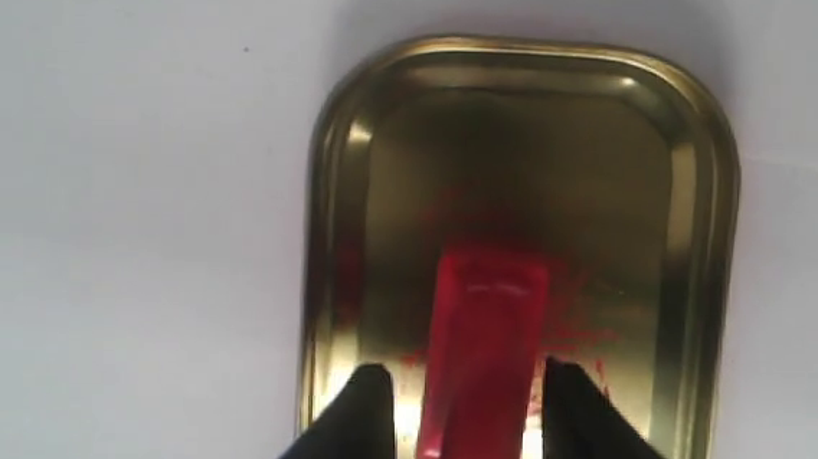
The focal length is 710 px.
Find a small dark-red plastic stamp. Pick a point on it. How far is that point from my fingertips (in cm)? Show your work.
Where the fingertips would meet: at (468, 414), depth ≈ 12.0 cm
Small dark-red plastic stamp: at (484, 344), depth ≈ 12.7 cm
Forward = object depth - fingertip depth = 12.7 - 12.0 = 0.7 cm
Right of the fingertips ≈ 0.3 cm
Down from the fingertips ≈ -1.1 cm
Total distance = sqrt(forward^2 + right^2 + down^2) = sqrt(0.7^2 + 0.3^2 + (-1.1)^2) = 1.3 cm
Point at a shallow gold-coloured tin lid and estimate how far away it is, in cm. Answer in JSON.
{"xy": [712, 199], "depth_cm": 15.2}
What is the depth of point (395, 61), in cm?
15.2
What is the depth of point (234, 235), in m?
0.164
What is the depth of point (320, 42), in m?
0.157
